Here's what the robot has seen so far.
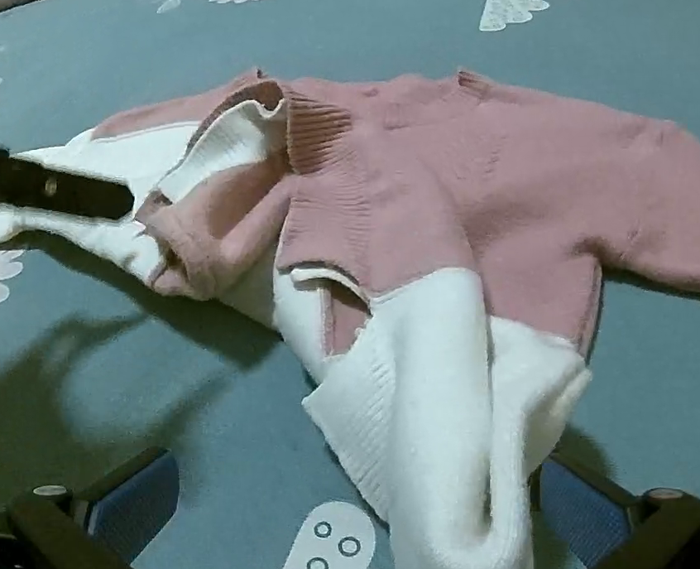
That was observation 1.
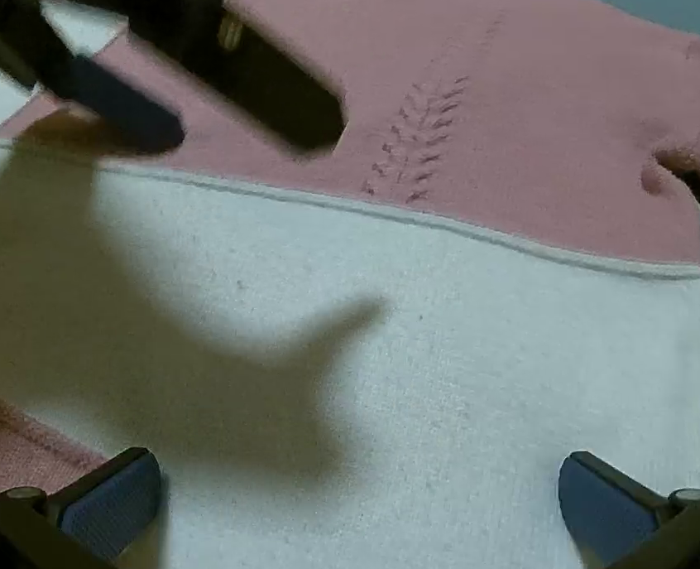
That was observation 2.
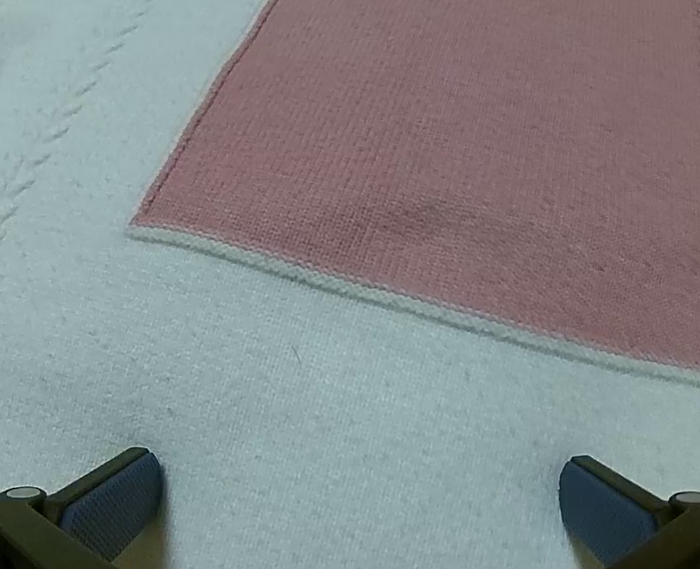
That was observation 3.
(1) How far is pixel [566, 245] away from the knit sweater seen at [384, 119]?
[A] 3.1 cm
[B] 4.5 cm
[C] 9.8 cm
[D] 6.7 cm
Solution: D
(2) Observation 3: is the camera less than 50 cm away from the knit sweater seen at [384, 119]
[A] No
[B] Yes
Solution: B
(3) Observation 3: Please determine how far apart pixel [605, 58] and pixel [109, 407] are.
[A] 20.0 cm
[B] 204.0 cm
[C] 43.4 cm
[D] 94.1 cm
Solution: A
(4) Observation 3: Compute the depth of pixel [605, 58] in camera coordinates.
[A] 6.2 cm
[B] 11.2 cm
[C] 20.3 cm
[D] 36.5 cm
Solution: C
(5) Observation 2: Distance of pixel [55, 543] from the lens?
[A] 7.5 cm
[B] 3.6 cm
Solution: A
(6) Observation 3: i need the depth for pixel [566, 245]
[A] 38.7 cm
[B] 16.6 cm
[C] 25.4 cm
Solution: B
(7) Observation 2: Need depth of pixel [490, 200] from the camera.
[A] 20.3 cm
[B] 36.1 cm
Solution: A
